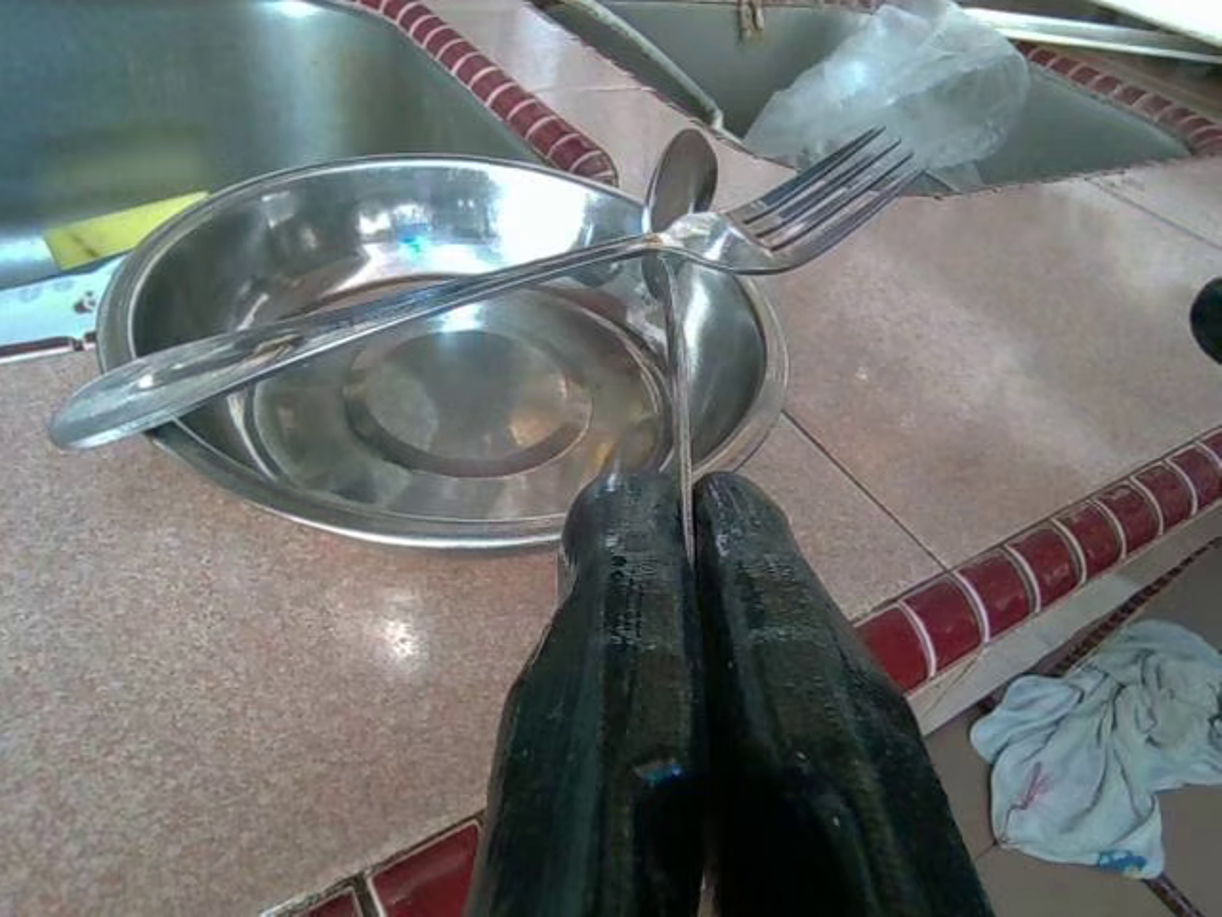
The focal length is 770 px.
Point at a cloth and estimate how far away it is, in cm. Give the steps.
Location: (1098, 736)
Endpoints: (1095, 652), (1095, 866)
Size in the image = 866 - 652 = 214 px
True size: about 27.1 cm
Depth = focal length * true size / size in the image = 770 * 27.1 / 214 = 97.5 cm
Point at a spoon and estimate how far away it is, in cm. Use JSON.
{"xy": [680, 176], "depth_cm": 18.4}
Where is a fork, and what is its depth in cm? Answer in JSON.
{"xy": [842, 180], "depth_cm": 18.9}
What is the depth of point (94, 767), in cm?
12.1
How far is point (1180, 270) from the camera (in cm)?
33.8
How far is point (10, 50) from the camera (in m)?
0.376
